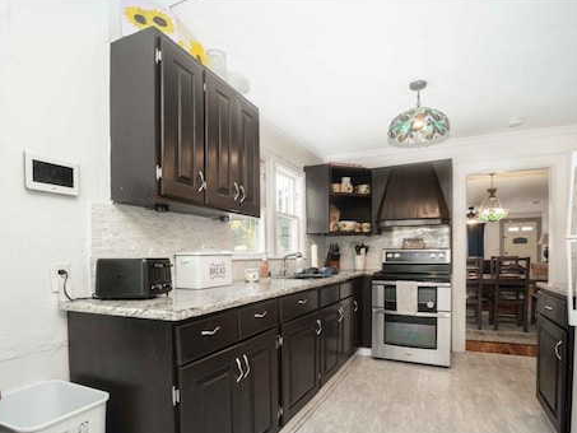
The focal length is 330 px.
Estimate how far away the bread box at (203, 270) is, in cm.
201.0
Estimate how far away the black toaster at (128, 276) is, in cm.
152.0
